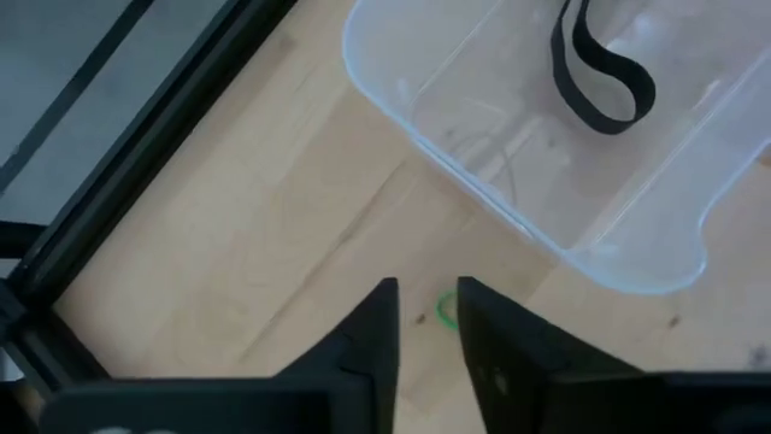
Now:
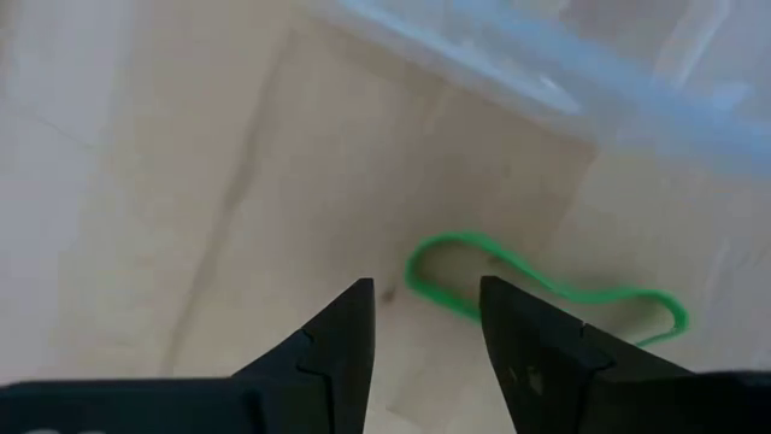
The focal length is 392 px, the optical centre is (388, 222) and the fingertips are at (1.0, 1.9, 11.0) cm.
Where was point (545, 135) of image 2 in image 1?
[526, 251]
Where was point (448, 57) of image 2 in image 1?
[478, 195]
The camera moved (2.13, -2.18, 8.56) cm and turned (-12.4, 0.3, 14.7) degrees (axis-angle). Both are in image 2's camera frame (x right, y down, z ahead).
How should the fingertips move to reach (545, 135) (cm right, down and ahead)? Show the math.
Match in image 1: (526, 251)
Lens distortion: small
Corrected for the turn = (526, 251) rotated by (12.4, -0.3, -14.7) degrees = (518, 130)
Shift in x = 518 - 545 = -27 px
Pixels from centre = 518 - 388 = 130 px
Depth = (focal length * move right - pixels from centre * move ahead) / shift = (392 * 2.13 - 130 * 8.56) / (-27) = (834.96 - 1112.8) / (-27) = -277.84 / (-27) = 10.3 cm
Right of the camera = (x - centre x) * depth / focal length = (545 - 388) * 10.3 / 392 = 4.1 cm
Down from the camera = (y - centre y) * depth / focal length = (135 - 222) * 10.3 / 392 = -2.3 cm
Offset = (right, down, depth) - fingertips = (4.1, -2.3, 10.3) - (1.0, 1.9, 11.0) = (3.1, -4.2, -0.7) cm
Would closing now pinch that exact spot? no
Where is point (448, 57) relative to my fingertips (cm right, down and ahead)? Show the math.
Match in image 1: (478, 195)
Lens distortion: small, but the parallax is too slight for a reliable depth
Depth ~ 11.0 cm
Right of the camera = (x - centre x) * depth / focal length = (448 - 388) * 11.0 / 392 = 1.7 cm
Down from the camera = (y - centre y) * depth / focal length = (57 - 222) * 11.0 / 392 = -4.6 cm
Offset = (right, down, depth) - fingertips = (1.7, -4.6, 11.0) - (1.0, 1.9, 11.0) = (0.7, -6.5, 0.0) cm
Would closing now pinch that exact spot? no
